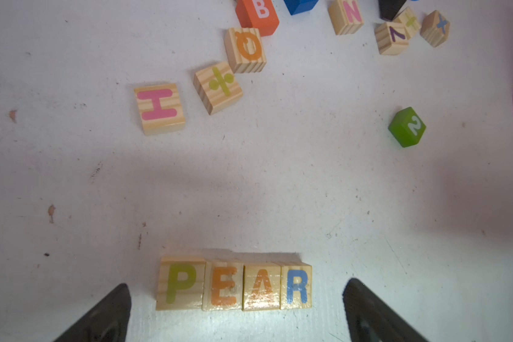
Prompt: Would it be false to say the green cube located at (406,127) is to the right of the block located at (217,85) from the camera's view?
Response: no

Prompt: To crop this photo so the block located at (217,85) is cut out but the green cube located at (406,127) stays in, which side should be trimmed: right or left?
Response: left

